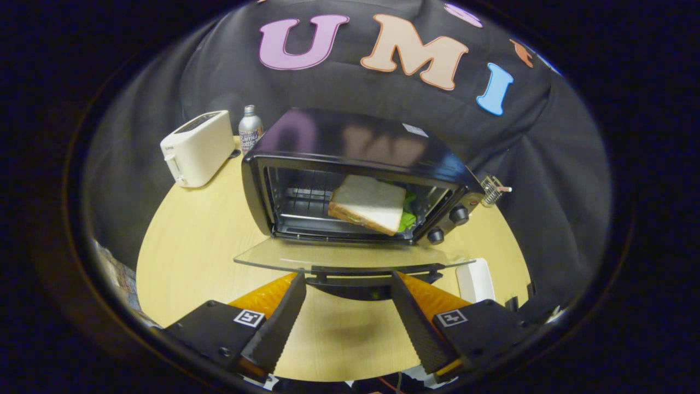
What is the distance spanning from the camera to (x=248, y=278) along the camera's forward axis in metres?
0.234

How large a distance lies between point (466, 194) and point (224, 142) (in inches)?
23.18

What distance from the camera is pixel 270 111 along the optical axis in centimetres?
53.0

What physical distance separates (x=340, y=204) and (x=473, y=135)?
2.483ft

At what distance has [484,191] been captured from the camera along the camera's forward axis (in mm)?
223

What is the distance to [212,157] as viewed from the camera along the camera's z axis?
1.127 ft

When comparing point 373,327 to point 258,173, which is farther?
point 373,327

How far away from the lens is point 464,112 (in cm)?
53.2

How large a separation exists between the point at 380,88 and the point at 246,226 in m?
0.612

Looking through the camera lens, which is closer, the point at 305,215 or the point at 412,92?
the point at 305,215

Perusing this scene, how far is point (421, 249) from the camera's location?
0.360m

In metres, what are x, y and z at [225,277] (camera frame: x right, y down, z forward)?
(-0.219, 0.143, 0.219)

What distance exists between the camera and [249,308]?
0.073 meters

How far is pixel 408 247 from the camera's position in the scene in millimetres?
358

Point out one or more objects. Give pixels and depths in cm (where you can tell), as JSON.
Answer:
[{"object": "white pop-up toaster", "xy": [198, 148]}, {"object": "small metal bottle", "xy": [250, 128], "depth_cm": 34.0}, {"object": "table", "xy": [191, 241]}, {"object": "white rectangular dish", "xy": [474, 280]}, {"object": "toaster oven", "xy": [350, 174]}, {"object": "glass door", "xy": [350, 257]}]

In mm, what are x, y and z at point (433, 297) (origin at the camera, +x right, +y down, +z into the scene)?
(51, 69, 92)

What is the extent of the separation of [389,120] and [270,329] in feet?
1.353

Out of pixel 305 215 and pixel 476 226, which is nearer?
pixel 305 215
